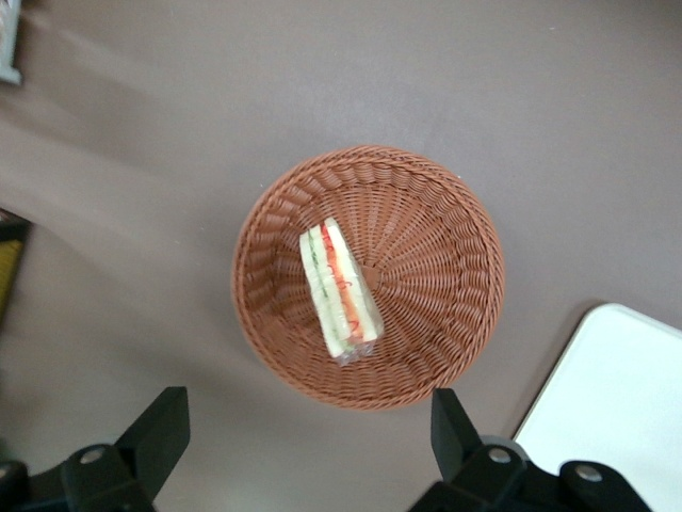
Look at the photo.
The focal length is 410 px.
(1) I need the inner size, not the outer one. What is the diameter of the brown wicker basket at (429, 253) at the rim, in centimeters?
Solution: 27.4 cm
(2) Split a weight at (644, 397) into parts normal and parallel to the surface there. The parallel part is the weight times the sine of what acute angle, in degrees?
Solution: 0°
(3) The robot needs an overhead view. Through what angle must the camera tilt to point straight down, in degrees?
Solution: 10°
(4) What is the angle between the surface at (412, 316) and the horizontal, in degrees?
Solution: 4°
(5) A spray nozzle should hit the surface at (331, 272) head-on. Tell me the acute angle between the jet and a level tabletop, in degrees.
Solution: 47°
